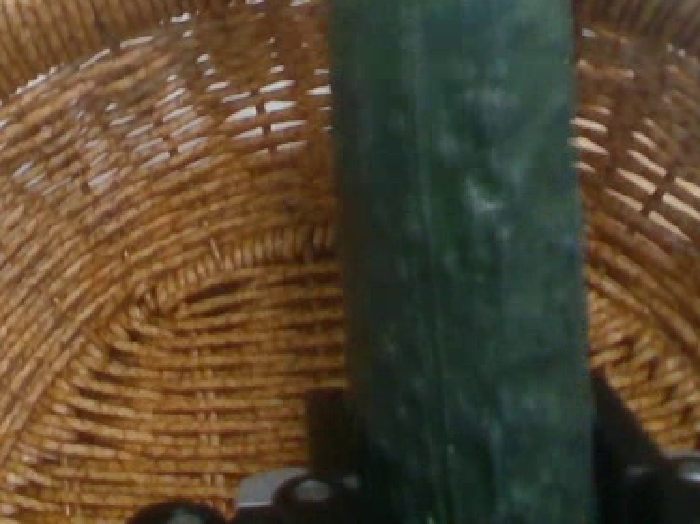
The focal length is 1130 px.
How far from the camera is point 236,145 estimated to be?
0.245 metres

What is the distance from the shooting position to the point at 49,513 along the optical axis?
0.814ft

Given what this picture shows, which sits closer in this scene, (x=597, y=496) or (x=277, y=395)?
(x=597, y=496)

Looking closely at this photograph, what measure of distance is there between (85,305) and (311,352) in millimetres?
53

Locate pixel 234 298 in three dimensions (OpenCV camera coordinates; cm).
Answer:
(-2.6, 0.8, 25.2)

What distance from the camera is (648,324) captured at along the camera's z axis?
0.231m

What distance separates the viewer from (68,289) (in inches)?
9.88

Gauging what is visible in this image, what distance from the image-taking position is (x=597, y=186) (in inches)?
8.94

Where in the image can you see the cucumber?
(468,279)

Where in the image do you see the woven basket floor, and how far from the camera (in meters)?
[29,369], 0.250 meters

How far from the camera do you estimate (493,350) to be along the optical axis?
0.473 feet

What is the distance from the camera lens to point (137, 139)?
0.241 meters

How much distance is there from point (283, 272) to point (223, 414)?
0.112ft

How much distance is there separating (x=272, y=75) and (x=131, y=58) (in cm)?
2.9

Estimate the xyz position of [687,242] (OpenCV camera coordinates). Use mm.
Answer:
(64, -4, 222)

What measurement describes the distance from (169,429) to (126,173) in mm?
58

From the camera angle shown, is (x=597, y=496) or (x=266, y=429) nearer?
(x=597, y=496)

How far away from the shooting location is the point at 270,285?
0.252m

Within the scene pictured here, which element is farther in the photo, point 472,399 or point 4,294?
point 4,294
